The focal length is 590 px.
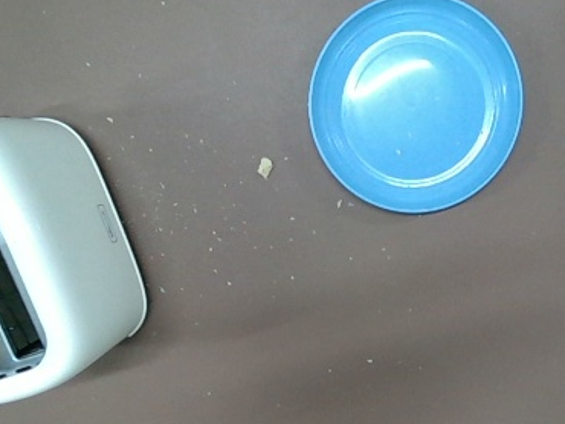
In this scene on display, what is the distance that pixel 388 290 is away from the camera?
59.8 cm

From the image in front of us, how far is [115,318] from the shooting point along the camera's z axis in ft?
1.78

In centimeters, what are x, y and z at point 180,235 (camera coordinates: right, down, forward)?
(-10.2, 2.5, 61.7)

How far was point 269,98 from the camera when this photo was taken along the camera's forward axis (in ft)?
1.94

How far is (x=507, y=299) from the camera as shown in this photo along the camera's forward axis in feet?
1.91

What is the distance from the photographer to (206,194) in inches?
23.98

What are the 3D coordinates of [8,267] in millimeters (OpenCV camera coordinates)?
(-218, 46, 496)

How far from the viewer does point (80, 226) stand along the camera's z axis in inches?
20.70

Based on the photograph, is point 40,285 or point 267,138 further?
point 267,138

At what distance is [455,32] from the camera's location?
550 mm

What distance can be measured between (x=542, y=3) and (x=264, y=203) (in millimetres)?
327

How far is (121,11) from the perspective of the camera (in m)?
0.60

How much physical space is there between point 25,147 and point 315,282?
0.942 ft

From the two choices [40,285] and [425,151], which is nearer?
[40,285]

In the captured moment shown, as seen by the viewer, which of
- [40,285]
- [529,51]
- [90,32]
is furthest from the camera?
[90,32]

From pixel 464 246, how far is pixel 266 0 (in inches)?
12.01

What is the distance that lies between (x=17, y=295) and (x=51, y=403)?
213 millimetres
